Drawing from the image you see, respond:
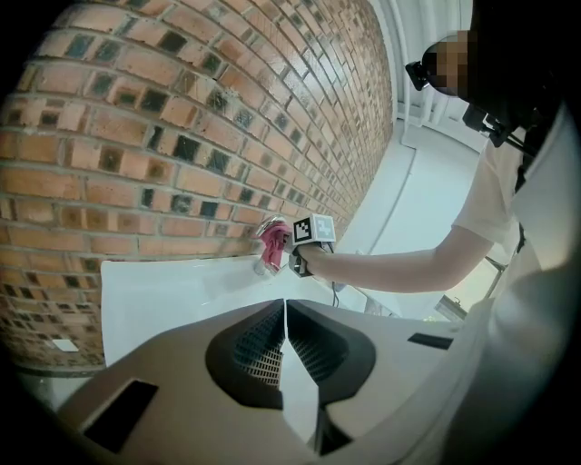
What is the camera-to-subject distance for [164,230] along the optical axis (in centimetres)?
26.6

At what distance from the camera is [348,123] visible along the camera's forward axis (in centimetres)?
55.6

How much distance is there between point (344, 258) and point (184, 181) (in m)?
0.395

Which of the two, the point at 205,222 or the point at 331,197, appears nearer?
the point at 205,222

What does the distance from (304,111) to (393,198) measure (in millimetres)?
1509

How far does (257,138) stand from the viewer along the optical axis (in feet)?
1.050

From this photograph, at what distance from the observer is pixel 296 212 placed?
2.068 ft

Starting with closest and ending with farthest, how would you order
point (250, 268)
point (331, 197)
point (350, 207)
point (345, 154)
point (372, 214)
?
point (250, 268)
point (345, 154)
point (331, 197)
point (350, 207)
point (372, 214)

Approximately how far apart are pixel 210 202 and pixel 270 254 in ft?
0.846

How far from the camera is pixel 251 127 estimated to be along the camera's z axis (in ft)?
0.962

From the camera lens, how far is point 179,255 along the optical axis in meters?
0.325

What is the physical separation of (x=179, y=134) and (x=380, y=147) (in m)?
1.657

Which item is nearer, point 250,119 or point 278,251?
point 250,119

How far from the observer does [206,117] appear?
213 millimetres

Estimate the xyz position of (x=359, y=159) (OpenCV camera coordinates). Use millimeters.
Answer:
(532, -507, 868)

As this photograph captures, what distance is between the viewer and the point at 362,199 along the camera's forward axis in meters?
1.486

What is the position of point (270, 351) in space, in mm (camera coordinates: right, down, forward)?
(-12, 90, 81)
